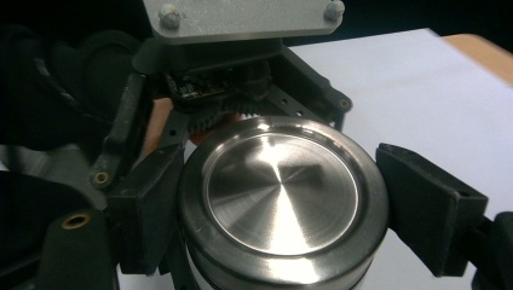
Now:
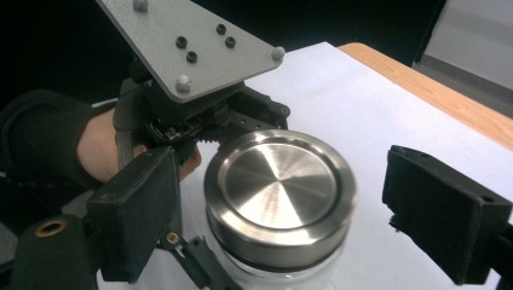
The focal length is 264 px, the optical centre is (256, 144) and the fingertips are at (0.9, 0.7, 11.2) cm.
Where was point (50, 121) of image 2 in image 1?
[117, 60]
